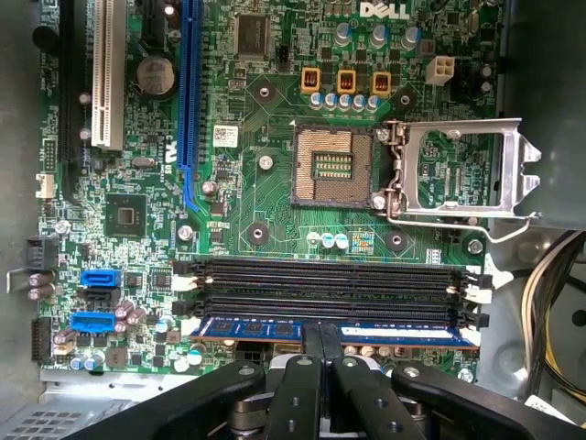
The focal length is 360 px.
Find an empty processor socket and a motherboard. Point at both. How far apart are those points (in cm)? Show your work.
Empty processor socket: at (331, 165), depth ≈ 19.3 cm
Motherboard: at (265, 211), depth ≈ 19.5 cm
Difference in the image plane ≈ 4.3 cm
Depth difference = 19.5 - 19.3 = 0.2 cm
Straight-line distance = √(difference in the image plane² + depth difference²) = √(4.3² + 0.2²) = 4.3 cm
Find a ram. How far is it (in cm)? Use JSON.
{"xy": [246, 327], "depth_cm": 18.5}
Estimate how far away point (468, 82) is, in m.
0.19
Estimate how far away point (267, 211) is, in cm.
19.5
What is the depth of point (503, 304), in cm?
20.9
